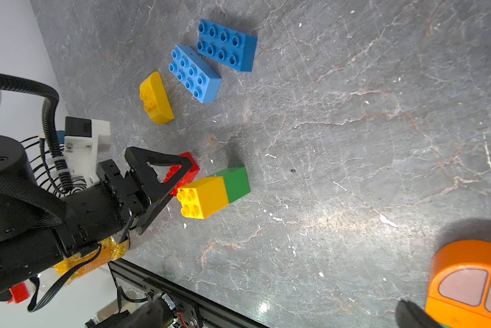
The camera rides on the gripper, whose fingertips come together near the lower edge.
- Relative to the gripper, is the blue brick @ column 225, row 45 on the left? True or false?
- true
- The blue brick @ column 225, row 45: still ahead of the fingertips after they advance 0.1 m in the direction they face? True or false?
- true
